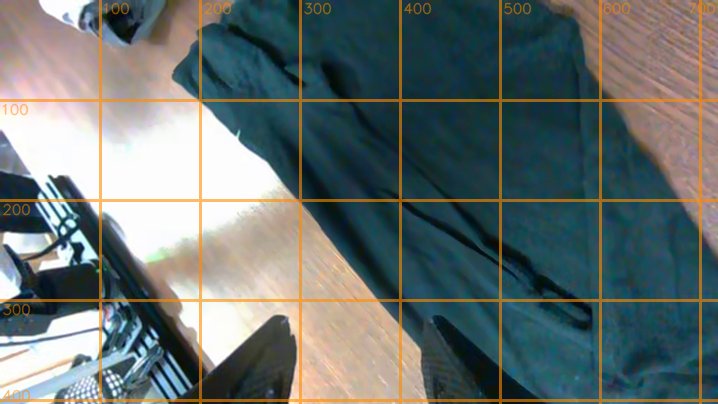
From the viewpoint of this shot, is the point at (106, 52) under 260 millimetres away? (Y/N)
N

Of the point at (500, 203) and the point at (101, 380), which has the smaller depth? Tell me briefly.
Should be the point at (500, 203).

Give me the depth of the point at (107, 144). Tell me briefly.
Close to 509 millimetres.

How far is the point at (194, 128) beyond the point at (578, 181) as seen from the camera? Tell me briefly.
Approximately 174 millimetres.

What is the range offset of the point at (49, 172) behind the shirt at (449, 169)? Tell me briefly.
Just about 286 millimetres.

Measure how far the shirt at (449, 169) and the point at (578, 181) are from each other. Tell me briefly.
Just about 93 millimetres.

